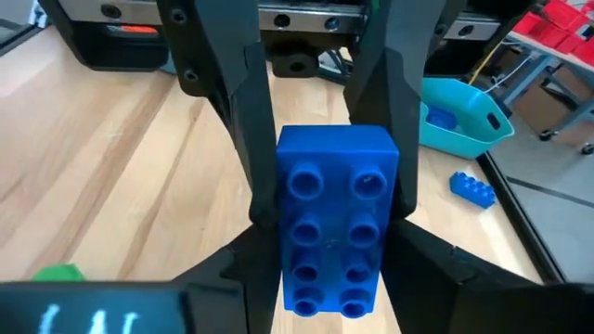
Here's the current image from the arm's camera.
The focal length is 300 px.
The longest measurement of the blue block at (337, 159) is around 2.4in.
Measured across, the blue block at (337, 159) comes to 1.2in.
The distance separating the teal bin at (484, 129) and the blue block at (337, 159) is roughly 22.4in.
